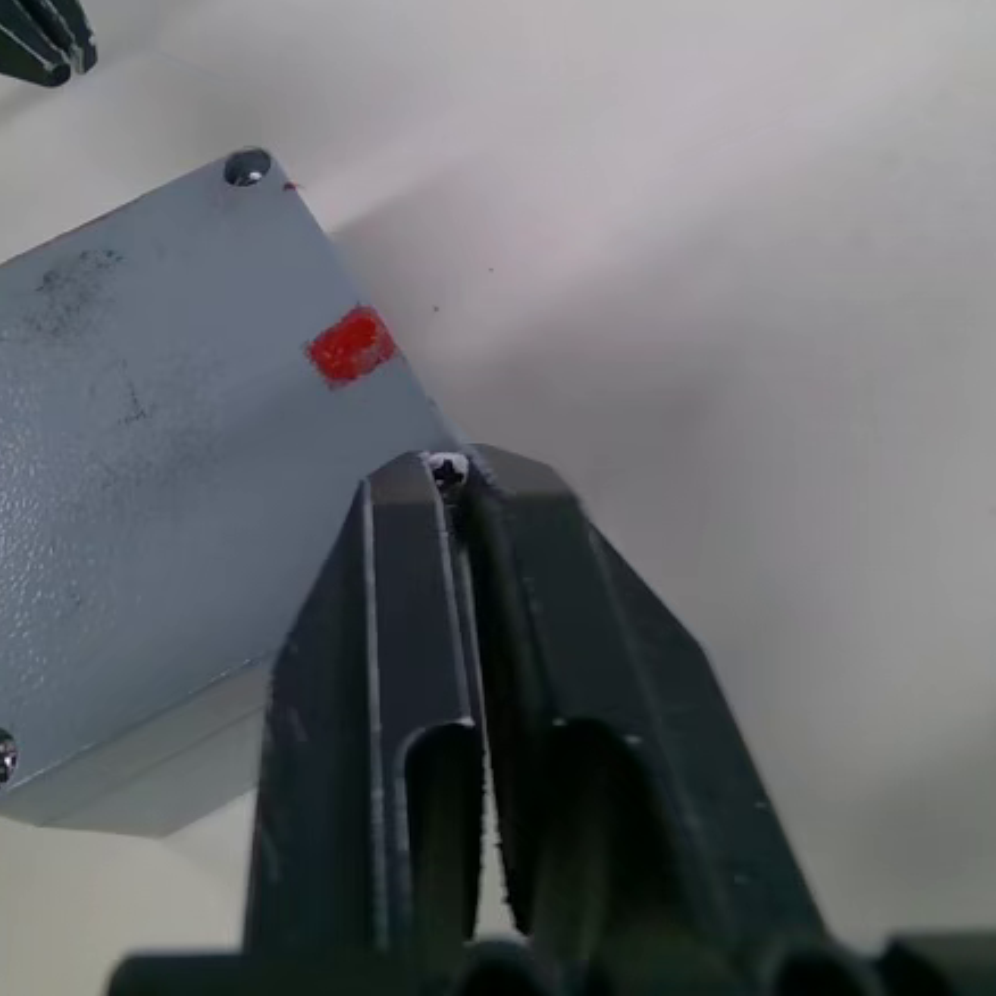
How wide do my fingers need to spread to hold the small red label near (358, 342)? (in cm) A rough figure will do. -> Best guess: 1 cm.
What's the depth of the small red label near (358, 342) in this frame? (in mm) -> It's about 121 mm away.
